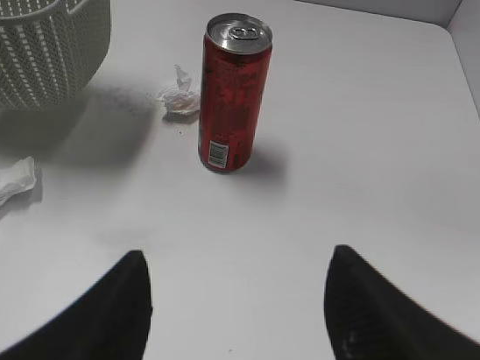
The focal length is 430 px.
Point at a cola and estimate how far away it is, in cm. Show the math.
Position in the image: (233, 92)
Opposite edges: (200, 91), (262, 95)
Apparent size = sqrt((262 - 200)**2 + (95 - 91)**2) = 62 px
True size ~ 5.5 cm
Distance = focal length * true size / apparent size = 430 * 5.5 / 62 = 38.1 cm
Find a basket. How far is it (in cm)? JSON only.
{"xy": [34, 45], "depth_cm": 32.8}
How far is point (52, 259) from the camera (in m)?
0.365
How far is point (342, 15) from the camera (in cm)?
64.9
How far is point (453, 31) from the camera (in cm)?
64.9
